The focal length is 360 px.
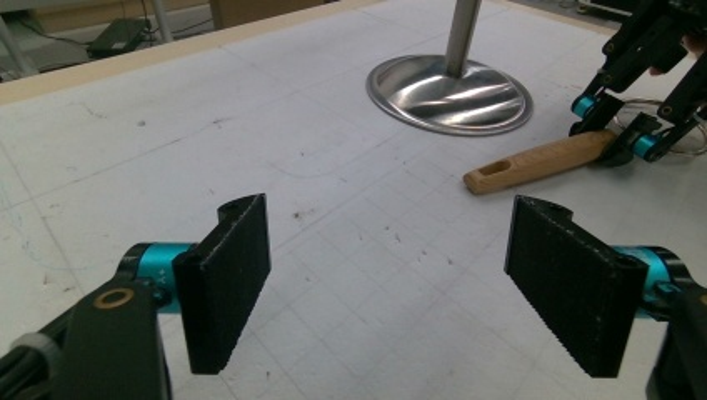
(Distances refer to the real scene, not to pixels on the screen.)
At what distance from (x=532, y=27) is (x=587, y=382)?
472 millimetres

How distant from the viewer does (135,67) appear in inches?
13.41

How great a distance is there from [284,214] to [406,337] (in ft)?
0.322

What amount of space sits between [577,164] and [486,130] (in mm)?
68

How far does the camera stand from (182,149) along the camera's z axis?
9.96 inches

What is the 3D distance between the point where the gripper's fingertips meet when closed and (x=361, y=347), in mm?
73

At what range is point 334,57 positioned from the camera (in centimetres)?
37.5

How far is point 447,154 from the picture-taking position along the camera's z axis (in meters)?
0.264

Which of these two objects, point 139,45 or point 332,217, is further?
point 139,45

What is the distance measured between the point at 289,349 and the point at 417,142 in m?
0.176

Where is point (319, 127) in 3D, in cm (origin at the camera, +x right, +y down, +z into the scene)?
(-2.7, -5.6, 28.1)

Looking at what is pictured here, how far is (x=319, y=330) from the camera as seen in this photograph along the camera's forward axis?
16.3cm

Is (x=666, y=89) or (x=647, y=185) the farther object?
(x=666, y=89)

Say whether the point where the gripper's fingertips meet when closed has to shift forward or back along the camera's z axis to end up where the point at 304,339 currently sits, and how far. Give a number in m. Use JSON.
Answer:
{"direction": "forward", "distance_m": 0.046}

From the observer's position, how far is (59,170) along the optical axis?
23.1 centimetres

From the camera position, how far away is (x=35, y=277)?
0.572ft

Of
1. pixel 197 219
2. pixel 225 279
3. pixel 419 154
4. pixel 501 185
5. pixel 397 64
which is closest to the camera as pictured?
pixel 225 279

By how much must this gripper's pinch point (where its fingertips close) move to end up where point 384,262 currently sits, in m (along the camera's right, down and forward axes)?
(0.007, 0.025, 0.078)

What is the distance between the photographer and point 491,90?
32.3 cm

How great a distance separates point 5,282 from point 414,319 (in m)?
0.195

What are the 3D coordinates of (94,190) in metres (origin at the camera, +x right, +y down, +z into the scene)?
(-0.158, -0.006, 0.219)

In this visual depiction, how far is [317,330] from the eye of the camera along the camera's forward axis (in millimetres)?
163

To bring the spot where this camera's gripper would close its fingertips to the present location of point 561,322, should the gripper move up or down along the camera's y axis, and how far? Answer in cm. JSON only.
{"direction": "down", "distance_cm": 2.0}

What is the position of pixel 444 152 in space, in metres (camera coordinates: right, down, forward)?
(0.066, -0.035, 0.265)

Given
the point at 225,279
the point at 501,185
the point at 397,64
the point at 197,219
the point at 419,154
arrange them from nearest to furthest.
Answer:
the point at 225,279 → the point at 197,219 → the point at 501,185 → the point at 419,154 → the point at 397,64

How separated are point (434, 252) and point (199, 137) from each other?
0.609ft

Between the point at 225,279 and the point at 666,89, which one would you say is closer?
the point at 225,279
